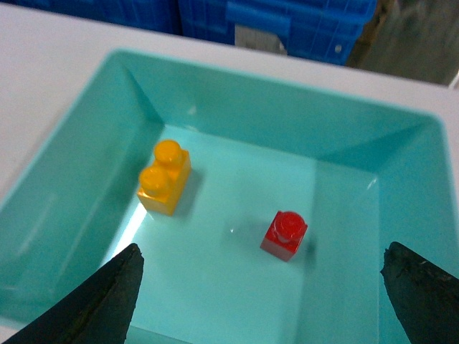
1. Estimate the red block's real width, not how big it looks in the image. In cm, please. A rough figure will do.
~3 cm
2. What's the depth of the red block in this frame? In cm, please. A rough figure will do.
~24 cm
